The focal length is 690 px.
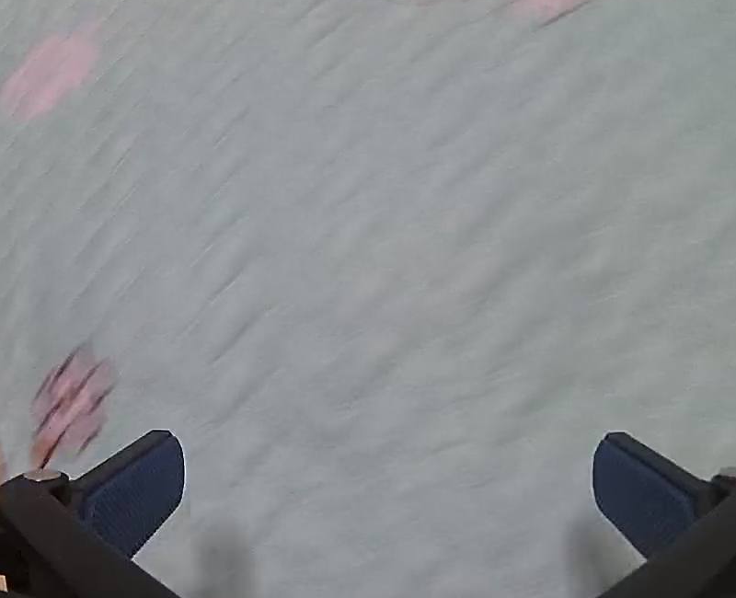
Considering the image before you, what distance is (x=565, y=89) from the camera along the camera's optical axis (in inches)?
9.66

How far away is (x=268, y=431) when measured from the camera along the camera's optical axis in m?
0.199

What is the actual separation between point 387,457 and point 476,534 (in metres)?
0.034

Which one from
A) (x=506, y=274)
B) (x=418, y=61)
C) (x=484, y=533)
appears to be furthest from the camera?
(x=418, y=61)

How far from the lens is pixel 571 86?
246 millimetres

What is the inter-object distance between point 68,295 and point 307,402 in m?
0.097

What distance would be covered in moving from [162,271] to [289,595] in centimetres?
11.5

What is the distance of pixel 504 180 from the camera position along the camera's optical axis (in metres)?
0.229

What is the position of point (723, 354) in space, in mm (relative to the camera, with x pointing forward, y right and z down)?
(193, 110, 18)

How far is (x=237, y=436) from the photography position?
200 mm

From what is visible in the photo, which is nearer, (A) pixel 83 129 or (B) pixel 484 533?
(B) pixel 484 533

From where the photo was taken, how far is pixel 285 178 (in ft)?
0.785

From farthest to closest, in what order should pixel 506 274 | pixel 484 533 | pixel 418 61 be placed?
pixel 418 61 > pixel 506 274 > pixel 484 533

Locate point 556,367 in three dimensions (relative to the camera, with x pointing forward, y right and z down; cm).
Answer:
(19.9, 5.6, 2.1)

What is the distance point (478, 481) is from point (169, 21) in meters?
0.238

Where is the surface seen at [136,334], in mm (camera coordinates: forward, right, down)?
(218, -76, 12)

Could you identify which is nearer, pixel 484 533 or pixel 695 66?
pixel 484 533

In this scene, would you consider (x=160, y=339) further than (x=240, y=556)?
Yes

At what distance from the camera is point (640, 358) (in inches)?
7.75

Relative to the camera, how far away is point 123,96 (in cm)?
26.9

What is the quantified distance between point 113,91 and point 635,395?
0.236 meters

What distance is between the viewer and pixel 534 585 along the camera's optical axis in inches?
6.74

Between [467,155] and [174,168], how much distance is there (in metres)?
0.108
